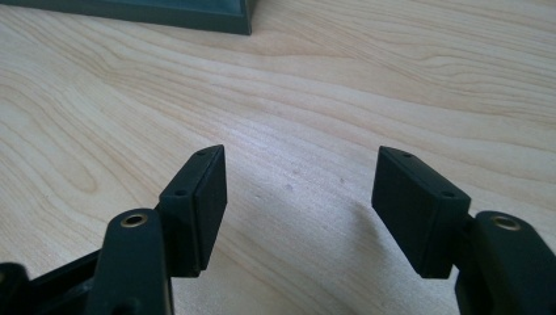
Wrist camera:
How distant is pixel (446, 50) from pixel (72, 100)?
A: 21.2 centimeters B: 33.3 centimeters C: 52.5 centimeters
A: 21.2 centimeters
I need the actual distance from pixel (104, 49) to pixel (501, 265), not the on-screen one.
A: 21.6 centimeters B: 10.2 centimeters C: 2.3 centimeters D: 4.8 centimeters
A: 21.6 centimeters
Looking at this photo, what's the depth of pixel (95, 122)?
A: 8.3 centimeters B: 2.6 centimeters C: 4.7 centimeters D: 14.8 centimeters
D: 14.8 centimeters
